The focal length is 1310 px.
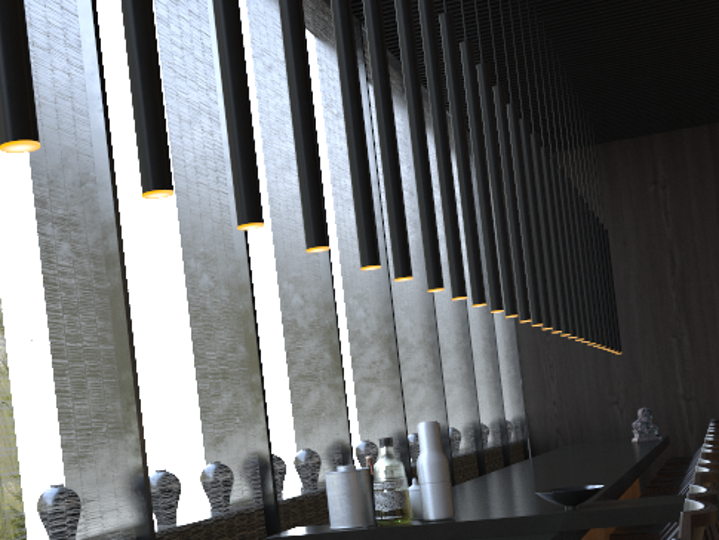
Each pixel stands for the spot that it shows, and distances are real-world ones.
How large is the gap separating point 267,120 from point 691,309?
335 inches

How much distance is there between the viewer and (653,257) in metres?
14.9

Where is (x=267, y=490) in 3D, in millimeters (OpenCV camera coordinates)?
(-443, 1069, 6329)

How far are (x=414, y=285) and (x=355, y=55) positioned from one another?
651cm

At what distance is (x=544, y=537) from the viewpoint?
4180 mm

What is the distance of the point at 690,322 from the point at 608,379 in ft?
3.40

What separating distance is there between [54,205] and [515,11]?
227 inches

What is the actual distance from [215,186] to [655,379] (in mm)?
9383

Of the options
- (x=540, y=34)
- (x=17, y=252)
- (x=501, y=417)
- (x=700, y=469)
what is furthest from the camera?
(x=501, y=417)

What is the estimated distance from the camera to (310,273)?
7706mm

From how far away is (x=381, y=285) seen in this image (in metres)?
9.37

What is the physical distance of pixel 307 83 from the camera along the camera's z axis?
3.46 meters

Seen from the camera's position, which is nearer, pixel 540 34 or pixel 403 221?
pixel 403 221

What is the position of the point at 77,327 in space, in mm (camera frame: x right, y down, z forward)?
(-1089, 215, 5020)

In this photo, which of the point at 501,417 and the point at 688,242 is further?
the point at 688,242

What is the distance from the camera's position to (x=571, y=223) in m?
10.4

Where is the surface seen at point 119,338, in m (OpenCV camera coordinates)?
(-0.92, 0.26, 4.97)

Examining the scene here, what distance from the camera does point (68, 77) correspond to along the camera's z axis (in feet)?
16.3

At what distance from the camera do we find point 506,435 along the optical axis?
13540mm

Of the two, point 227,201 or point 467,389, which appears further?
point 467,389

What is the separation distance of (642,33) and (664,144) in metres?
4.24

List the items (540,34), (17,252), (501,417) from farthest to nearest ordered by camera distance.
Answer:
(501,417) → (540,34) → (17,252)

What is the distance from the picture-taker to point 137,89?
7.97ft
